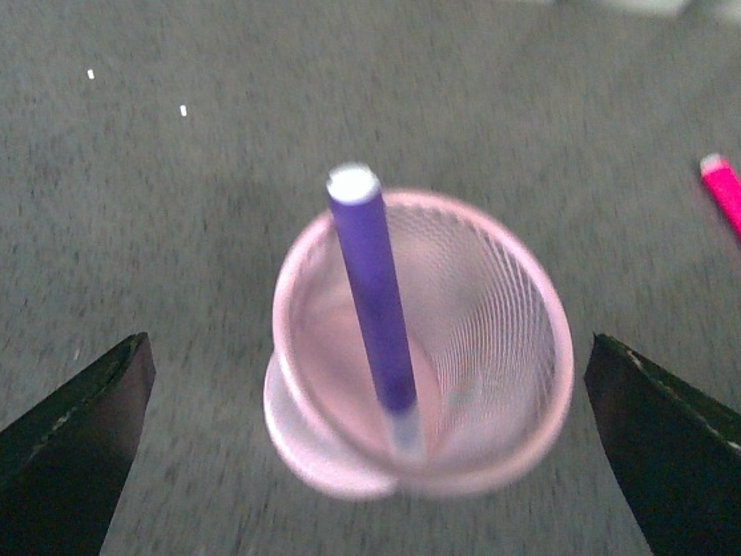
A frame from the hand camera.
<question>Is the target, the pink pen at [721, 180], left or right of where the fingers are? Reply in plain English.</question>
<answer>Looks like right.</answer>
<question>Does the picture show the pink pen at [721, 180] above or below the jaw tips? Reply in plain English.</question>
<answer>The pink pen at [721, 180] appears above the jaw tips in the picture.</answer>
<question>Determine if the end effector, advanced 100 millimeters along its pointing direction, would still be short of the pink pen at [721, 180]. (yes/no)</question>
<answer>yes</answer>
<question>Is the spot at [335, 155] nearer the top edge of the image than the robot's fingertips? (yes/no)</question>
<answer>Yes.</answer>
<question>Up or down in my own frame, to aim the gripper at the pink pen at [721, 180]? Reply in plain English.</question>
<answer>Move the gripper down.</answer>
